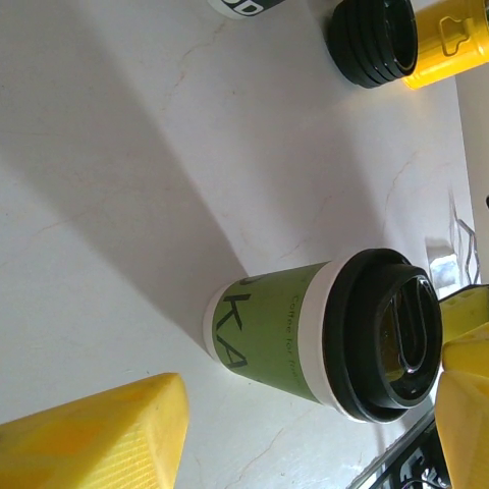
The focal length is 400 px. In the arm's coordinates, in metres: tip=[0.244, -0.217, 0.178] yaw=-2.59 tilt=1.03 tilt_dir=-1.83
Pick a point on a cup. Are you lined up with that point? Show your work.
Cup: at (283, 327)
Going straight down, the gripper lands at: (57, 356)
Offset right in the picture ≈ 0.075 m
Offset up in the picture ≈ 0.013 m
Picture right, in the arm's axes = (cos(yaw), sin(yaw)) = (cos(-2.59), sin(-2.59)) = (-0.852, -0.524)
Picture up, in the arm's axes = (-sin(yaw), cos(yaw)) = (0.524, -0.852)
Move = offset right * picture right + offset up * picture up = 0.075 * (-0.852, -0.524) + 0.013 * (0.524, -0.852) = (-0.057, -0.050) m
Goal = tip + move = (0.244, -0.217) + (-0.057, -0.050) = (0.187, -0.267) m
Distance to move = sqrt((-0.057)^2 + (-0.050)^2) = 0.076 m
Lined up (within 0.02 m)? 0.076 >= 0.02, so no
